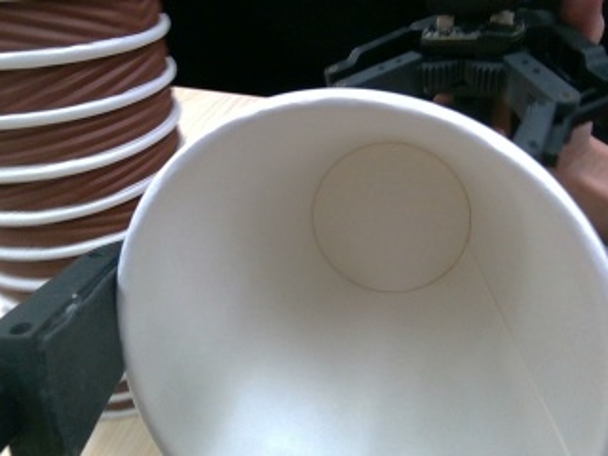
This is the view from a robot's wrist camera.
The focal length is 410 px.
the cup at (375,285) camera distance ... 0.124 m.
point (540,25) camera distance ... 0.195 m.
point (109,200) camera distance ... 0.132 m.
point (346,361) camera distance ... 0.094 m.
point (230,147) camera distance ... 0.061 m.
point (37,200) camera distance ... 0.123 m.
